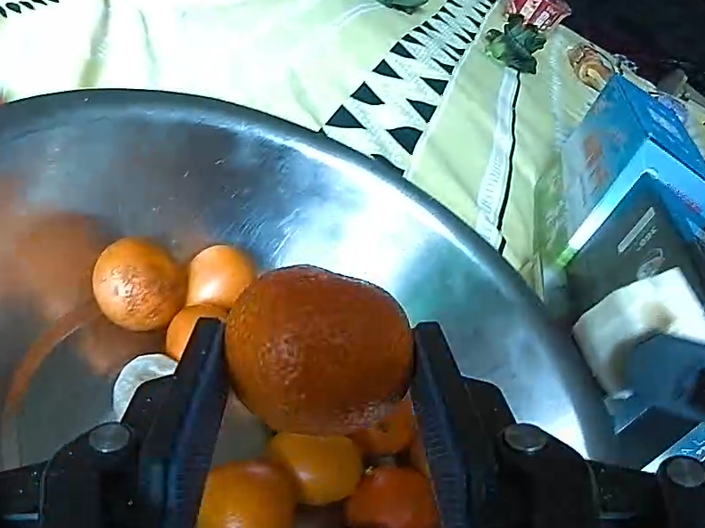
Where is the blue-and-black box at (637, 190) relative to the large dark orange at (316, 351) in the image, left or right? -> Right.
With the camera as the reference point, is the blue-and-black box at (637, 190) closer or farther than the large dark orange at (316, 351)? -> Farther.
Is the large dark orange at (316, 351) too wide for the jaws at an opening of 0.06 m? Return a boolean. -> False
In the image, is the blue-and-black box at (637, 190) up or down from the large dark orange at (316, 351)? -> Up.
